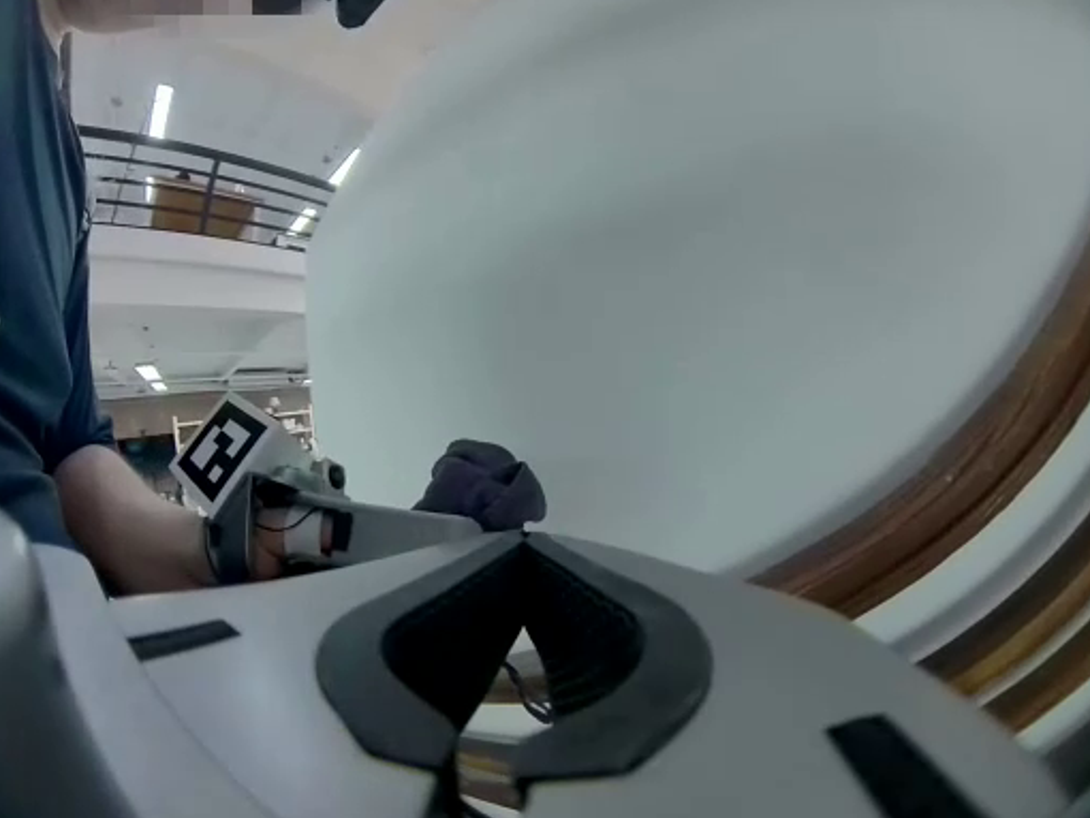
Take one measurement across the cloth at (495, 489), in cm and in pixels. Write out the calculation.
Actual size ~ 7.2 cm
Edges: (432, 470), (545, 504)
Size in the image = sqrt((545 - 432)**2 + (504 - 470)**2) = 118 px
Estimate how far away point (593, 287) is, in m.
0.351
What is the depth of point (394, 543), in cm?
14.5
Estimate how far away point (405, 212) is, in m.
0.532
